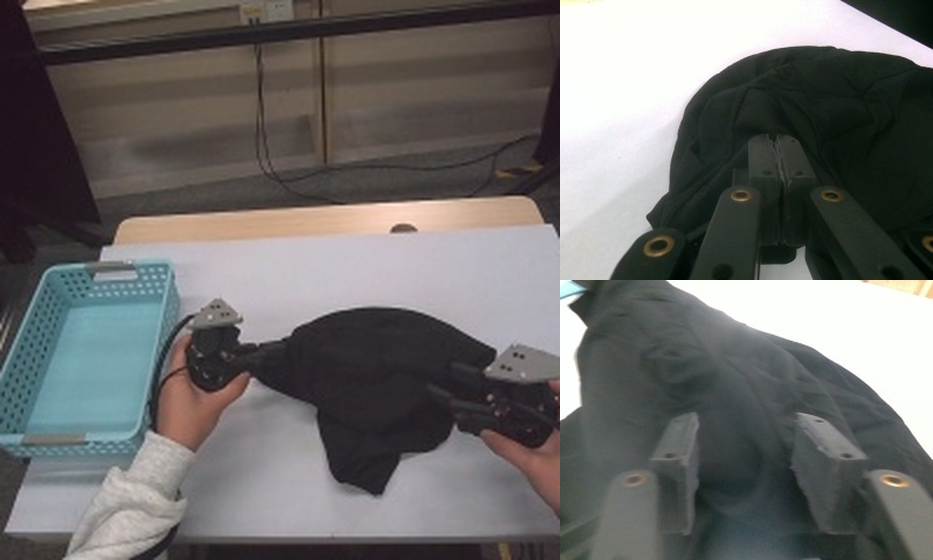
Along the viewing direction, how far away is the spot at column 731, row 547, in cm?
Roughly 10.5 centimetres.

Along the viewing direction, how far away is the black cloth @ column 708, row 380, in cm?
Roughly 13.3 centimetres.

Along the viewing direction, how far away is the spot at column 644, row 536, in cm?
Roughly 5.0 centimetres.

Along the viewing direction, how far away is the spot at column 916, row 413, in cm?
Roughly 22.2 centimetres.

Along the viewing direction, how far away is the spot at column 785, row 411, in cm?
Roughly 12.5 centimetres.

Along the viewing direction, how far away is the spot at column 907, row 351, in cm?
Roughly 27.9 centimetres.

